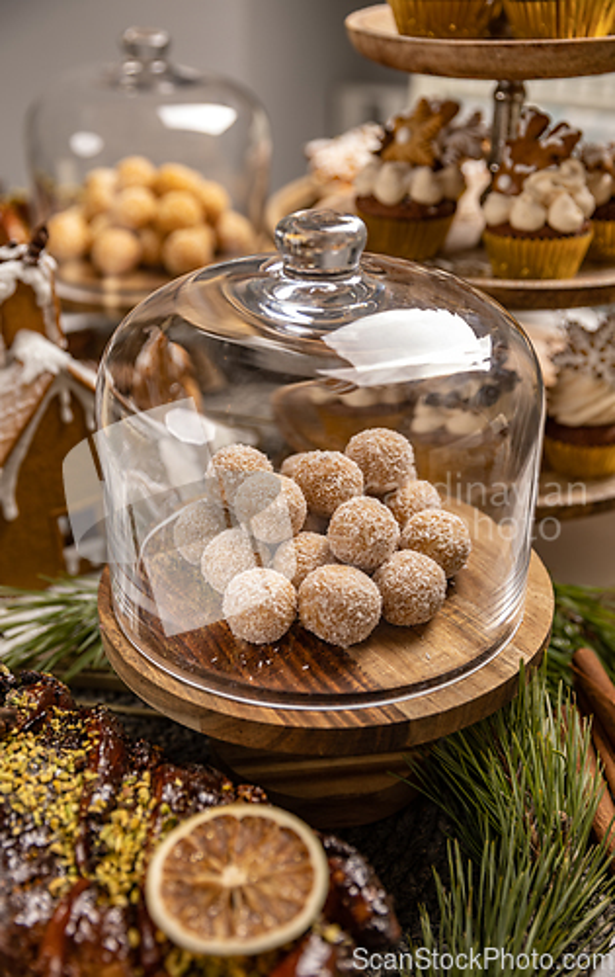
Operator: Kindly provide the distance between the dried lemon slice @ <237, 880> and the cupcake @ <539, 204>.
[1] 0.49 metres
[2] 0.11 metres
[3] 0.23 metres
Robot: [1] 0.49 metres
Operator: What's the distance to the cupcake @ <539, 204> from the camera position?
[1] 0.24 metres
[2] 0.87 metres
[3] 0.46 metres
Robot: [2] 0.87 metres
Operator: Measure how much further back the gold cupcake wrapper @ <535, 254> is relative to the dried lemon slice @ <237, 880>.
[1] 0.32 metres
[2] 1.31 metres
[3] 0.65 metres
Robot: [1] 0.32 metres
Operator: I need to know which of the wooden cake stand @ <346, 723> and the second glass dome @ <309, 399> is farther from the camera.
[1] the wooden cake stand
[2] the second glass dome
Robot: [2] the second glass dome
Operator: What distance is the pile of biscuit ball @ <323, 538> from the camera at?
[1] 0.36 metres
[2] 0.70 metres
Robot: [2] 0.70 metres
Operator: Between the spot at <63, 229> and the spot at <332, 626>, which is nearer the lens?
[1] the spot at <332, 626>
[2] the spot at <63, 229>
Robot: [1] the spot at <332, 626>
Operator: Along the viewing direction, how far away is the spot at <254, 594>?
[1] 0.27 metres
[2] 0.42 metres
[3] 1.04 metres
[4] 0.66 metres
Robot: [4] 0.66 metres
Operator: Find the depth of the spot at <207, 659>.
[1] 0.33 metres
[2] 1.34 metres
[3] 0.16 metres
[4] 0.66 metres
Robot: [4] 0.66 metres
